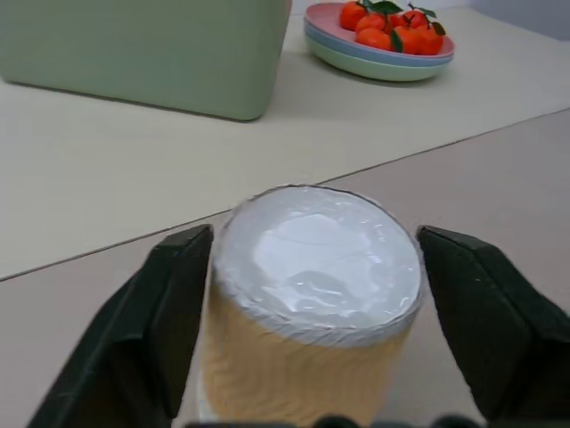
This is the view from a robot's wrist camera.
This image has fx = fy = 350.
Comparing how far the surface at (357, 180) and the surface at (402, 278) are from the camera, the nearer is the surface at (402, 278).
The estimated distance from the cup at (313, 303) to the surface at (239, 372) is 1.1 inches.
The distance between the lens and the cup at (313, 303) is 3.0 inches.
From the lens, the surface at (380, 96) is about 15.2 inches away.
